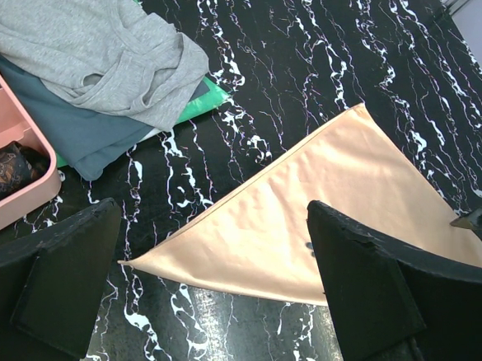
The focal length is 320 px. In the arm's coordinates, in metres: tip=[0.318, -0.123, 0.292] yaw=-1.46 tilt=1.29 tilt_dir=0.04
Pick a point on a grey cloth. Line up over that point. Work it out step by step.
Grey cloth: at (113, 59)
Where the gripper would land: (165, 268)
Offset right in the image: about -0.094 m
Offset up in the image: about 0.259 m
Image right, in the arm's axes = (cos(yaw), sin(yaw)) = (cos(-1.46), sin(-1.46)) = (0.111, -0.994)
Image up, in the arm's axes = (-sin(yaw), cos(yaw)) = (0.994, 0.111)
Move = offset right * image right + offset up * image up = -0.094 * (0.111, -0.994) + 0.259 * (0.994, 0.111) = (0.247, 0.122) m
Goal = tip + move = (0.318, -0.123) + (0.247, 0.122) = (0.565, -0.001) m
Length of the move = sqrt(0.247^2 + 0.122^2) = 0.275 m
Lined up before the move (within 0.02 m)? 0.275 >= 0.02, so no
